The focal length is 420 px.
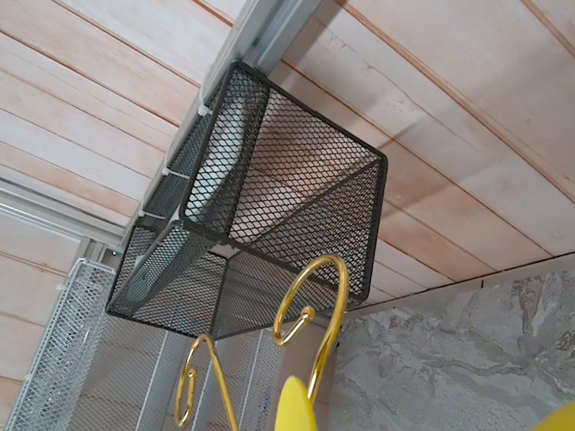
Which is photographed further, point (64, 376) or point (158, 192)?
point (64, 376)

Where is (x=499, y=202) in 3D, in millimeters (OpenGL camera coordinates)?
(207, 11, -401)

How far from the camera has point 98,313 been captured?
0.554 metres

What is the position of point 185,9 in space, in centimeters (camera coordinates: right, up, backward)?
(-7.1, 13.5, -32.3)

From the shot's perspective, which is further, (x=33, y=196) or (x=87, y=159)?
(x=33, y=196)

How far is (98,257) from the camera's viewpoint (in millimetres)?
615

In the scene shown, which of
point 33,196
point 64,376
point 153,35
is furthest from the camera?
point 33,196

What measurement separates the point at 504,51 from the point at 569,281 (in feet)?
0.825

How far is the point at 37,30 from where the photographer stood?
0.373 m

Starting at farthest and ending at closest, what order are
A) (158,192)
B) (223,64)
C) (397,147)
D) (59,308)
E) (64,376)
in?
(59,308) → (64,376) → (158,192) → (397,147) → (223,64)

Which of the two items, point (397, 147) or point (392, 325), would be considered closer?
point (397, 147)

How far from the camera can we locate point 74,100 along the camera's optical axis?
1.428 ft

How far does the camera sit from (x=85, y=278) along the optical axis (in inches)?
22.54

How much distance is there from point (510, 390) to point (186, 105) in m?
0.420

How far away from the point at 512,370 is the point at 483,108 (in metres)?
0.267

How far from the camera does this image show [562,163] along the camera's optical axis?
0.342 meters

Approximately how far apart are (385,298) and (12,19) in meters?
0.521

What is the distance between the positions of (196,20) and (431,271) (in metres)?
0.384

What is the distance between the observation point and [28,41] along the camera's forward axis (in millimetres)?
384

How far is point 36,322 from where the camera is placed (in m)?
0.584

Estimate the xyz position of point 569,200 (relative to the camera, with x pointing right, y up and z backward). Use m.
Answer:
(0.260, 0.012, -0.374)

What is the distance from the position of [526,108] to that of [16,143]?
52.9cm

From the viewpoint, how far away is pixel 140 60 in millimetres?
372
